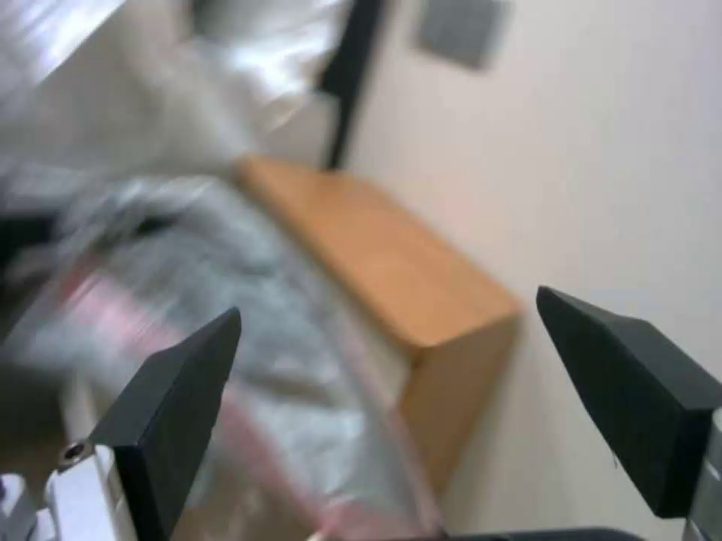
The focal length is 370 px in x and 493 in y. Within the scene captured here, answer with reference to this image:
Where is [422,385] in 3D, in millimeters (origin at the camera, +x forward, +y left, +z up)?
(420, -70, -99)

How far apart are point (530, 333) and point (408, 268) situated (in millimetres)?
269

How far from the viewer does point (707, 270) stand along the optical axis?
0.489 metres

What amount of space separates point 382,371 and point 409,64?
545mm

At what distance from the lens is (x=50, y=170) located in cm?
42.8

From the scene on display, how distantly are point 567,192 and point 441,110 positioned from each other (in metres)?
0.266

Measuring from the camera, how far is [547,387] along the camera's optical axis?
626 millimetres

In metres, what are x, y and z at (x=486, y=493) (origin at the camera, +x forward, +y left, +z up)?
(0.713, -0.244, -0.327)

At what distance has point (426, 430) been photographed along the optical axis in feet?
1.661

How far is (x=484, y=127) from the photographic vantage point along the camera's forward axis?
2.213 feet

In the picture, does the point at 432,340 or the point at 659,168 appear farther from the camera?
the point at 659,168

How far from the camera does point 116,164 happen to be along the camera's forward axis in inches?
18.30

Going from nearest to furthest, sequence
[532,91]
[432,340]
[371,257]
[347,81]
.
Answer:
[432,340] < [371,257] < [532,91] < [347,81]

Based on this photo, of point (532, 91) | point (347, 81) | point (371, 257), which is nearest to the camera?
point (371, 257)

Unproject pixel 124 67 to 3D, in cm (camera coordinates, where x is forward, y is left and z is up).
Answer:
(39.1, 25.6, 16.5)

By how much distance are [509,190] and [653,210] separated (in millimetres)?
207

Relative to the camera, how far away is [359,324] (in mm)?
439

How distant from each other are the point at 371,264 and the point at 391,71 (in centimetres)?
45.1

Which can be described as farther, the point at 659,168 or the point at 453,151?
the point at 453,151

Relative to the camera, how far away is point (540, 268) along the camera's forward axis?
624 mm

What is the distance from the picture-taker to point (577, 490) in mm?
605

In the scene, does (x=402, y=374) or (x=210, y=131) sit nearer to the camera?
(x=402, y=374)

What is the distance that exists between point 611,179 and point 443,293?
297mm
